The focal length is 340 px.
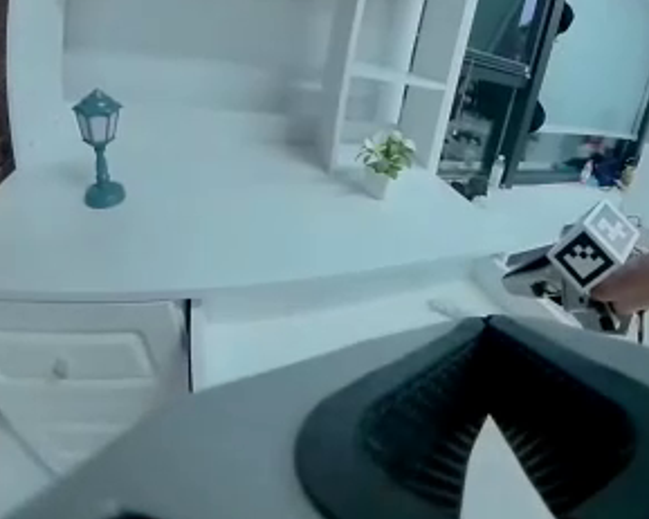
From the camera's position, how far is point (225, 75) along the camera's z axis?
35.98 inches

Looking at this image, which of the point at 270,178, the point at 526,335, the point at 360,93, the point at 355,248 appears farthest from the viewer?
the point at 360,93

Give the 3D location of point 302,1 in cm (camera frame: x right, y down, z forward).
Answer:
(-12.1, -69.9, 81.5)

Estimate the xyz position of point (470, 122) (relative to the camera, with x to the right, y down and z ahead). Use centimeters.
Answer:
(73.0, -70.4, 155.1)

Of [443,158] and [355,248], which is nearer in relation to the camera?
[355,248]

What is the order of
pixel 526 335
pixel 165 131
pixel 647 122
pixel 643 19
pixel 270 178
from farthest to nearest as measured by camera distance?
pixel 647 122
pixel 643 19
pixel 165 131
pixel 270 178
pixel 526 335

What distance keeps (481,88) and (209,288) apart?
5.203 feet

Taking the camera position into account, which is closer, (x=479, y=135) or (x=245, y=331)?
(x=245, y=331)

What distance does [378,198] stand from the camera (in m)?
0.75

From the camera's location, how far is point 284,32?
0.86 m

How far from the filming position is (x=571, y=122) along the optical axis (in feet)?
5.51

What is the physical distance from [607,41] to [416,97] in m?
1.84

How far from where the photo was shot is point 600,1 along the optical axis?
1.17 meters

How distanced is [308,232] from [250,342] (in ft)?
0.67

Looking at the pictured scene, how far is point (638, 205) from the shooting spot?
5.685 feet

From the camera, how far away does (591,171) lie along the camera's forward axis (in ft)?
6.19

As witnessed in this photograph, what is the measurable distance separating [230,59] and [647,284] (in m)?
1.06

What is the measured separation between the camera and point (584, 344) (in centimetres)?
7.6

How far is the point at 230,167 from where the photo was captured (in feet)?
2.64

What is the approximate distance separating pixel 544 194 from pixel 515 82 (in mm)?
813

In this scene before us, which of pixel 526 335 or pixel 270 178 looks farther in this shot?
pixel 270 178

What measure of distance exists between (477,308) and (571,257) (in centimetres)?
36.4

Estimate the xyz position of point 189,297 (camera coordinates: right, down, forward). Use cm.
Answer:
(-18.4, 5.5, 50.5)
